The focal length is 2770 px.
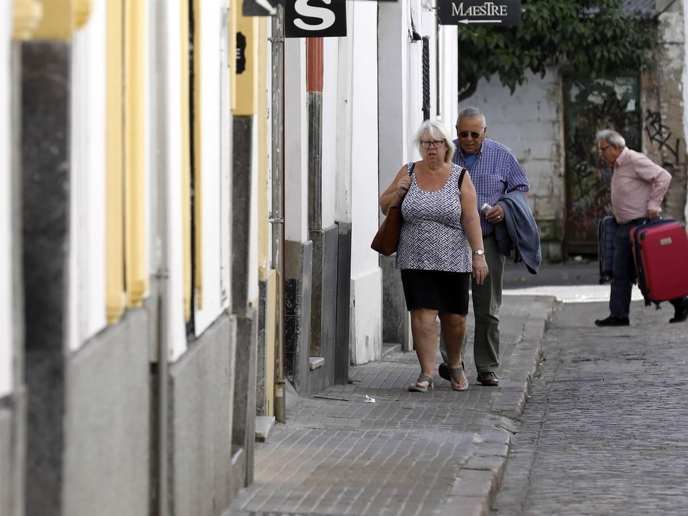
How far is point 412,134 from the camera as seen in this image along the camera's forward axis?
2544 centimetres

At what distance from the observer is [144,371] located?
25.8 feet

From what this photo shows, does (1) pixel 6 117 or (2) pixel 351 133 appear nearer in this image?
(1) pixel 6 117

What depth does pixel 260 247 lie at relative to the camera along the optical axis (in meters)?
14.3

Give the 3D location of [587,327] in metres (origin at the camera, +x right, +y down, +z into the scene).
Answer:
(2.44, 0.70, 27.68)

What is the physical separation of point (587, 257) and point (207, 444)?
1476 inches

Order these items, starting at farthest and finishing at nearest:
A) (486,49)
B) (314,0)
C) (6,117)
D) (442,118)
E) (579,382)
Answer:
(486,49) > (442,118) > (579,382) > (314,0) > (6,117)

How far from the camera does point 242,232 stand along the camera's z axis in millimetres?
11762

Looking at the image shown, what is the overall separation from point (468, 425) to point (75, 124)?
366 inches

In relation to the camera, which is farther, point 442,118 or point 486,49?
point 486,49

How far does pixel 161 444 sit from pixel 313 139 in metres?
9.71

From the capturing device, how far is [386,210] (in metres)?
17.7

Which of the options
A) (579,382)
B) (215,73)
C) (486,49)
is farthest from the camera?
(486,49)

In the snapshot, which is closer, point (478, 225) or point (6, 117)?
point (6, 117)

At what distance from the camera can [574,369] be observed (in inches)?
845

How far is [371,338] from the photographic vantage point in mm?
22018

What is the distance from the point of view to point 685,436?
15.1 metres

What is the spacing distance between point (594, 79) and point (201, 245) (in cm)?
3727

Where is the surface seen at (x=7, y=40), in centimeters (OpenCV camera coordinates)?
(-69, -45, 565)

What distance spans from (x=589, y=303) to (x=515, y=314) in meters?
3.73

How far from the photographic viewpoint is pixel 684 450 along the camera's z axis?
14234 mm

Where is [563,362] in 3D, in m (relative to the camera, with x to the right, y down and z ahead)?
(1.79, 0.85, 22.48)

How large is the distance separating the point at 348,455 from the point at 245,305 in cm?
198
